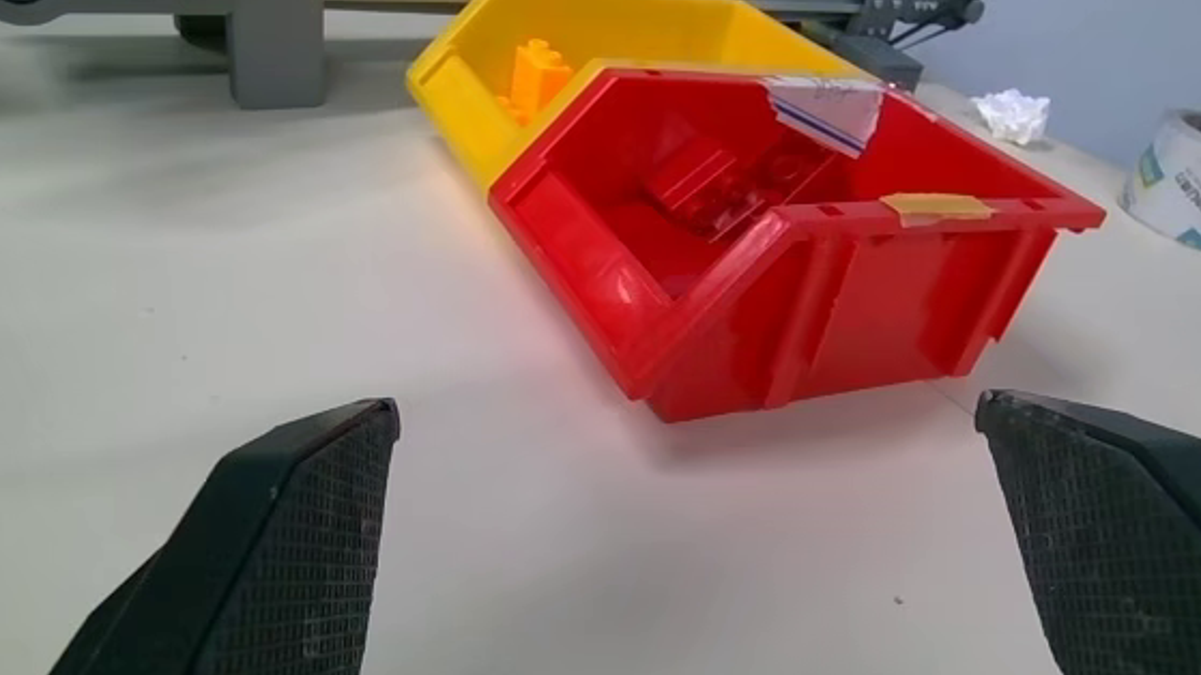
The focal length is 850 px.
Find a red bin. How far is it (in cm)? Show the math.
Position in the image: (712, 228)
Endpoints: (511, 235), (1036, 270)
Apparent span = sqrt((1036 - 511)^2 + (270 - 235)^2) = 526 px
Actual span: about 18.6 cm
Depth = focal length * actual span / apparent span = 850 * 18.6 / 526 = 30.1 cm
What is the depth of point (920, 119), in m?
0.345
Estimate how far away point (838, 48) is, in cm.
62.4
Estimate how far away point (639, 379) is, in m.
0.240
